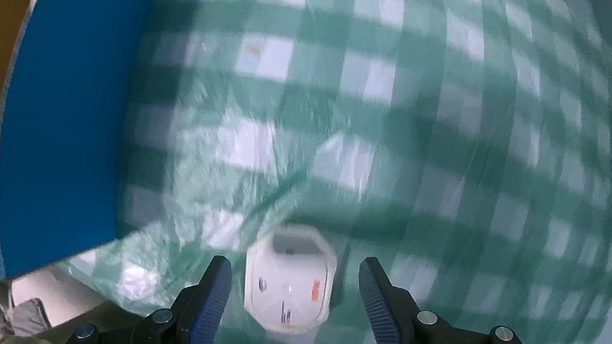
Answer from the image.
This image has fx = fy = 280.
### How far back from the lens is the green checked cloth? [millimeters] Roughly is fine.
165

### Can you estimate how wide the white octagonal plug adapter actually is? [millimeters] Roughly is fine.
54

